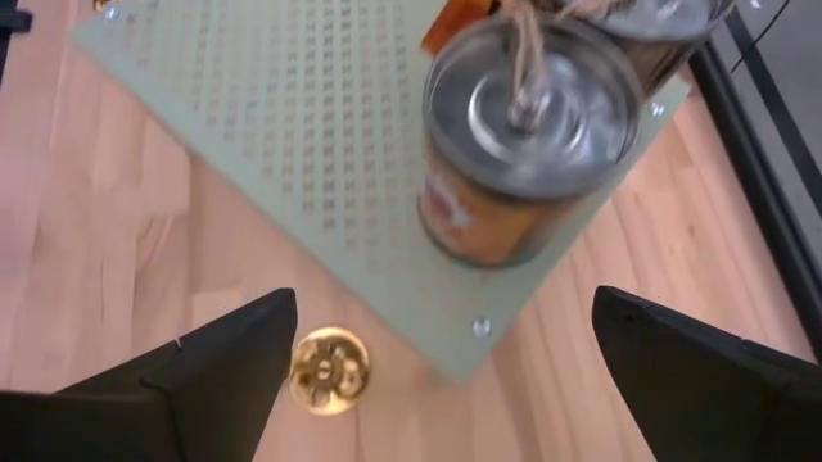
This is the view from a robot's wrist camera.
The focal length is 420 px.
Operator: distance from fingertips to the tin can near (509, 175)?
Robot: 5.3 centimeters
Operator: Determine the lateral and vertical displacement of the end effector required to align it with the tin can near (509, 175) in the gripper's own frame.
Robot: right: 2.3 centimeters and up: 2.6 centimeters
